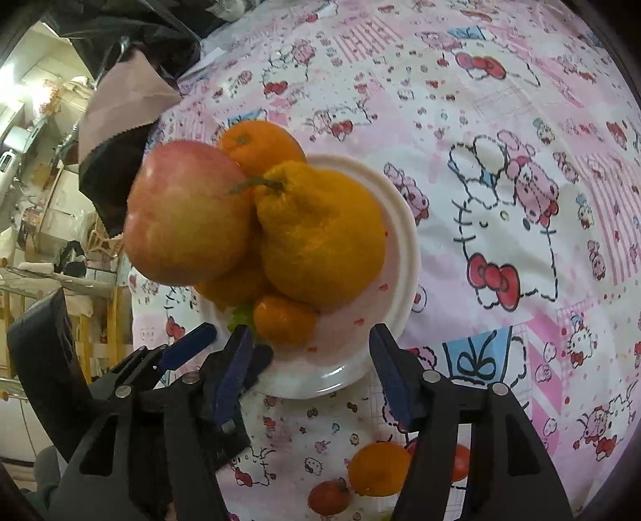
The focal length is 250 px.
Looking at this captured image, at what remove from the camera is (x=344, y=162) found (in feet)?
0.600

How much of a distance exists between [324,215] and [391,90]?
0.616 feet

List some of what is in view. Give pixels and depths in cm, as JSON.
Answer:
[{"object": "white plate", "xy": [401, 257], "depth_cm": 15.2}, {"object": "pink-and-white cartoon-print cloth", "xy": [501, 132], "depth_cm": 13.2}]

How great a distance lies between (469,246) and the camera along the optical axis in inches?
5.74

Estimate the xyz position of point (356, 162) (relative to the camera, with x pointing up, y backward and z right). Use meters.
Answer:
(0.080, -0.176, 0.036)

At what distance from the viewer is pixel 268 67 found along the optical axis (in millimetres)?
301

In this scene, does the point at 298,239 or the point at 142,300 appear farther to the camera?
the point at 142,300

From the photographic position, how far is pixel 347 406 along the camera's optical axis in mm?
159

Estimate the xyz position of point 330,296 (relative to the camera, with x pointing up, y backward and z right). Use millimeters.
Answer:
(-17, -143, 12)

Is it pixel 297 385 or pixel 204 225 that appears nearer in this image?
pixel 204 225

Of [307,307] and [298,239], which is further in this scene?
[307,307]

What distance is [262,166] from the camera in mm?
142

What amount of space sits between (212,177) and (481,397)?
14.1 cm

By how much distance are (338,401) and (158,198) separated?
0.173 meters

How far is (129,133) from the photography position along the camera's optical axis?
337mm

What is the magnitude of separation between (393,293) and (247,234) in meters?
0.096

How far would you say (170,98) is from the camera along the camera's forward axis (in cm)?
39.9

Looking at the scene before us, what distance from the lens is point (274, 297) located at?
0.545ft
